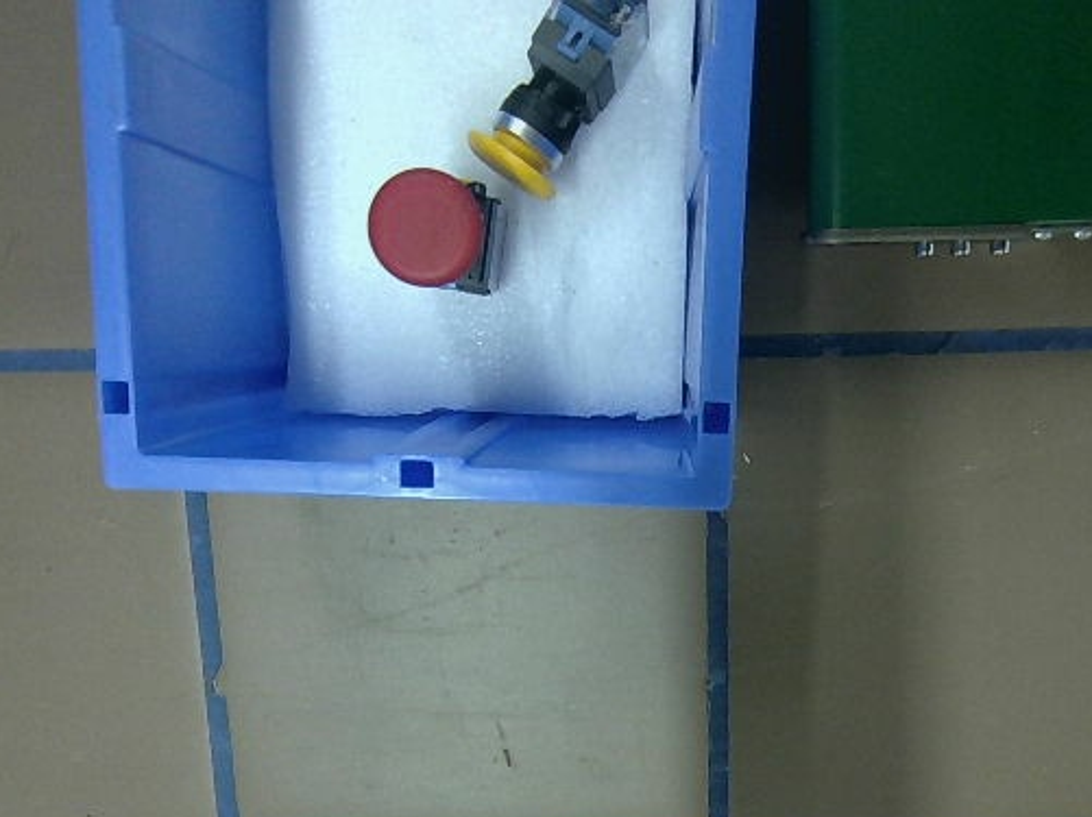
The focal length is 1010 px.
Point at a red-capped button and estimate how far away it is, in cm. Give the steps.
Location: (423, 216)
Opposite edges: (426, 168), (426, 286)
Span in pixels = 286 - 168 = 118 px
Actual span ≈ 3.8 cm
Distance from the camera = focal length · actual span / span in pixels = 1010 · 3.8 / 118 = 32.5 cm
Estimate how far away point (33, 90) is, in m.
0.43
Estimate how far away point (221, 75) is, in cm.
36.5
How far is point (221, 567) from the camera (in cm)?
47.0
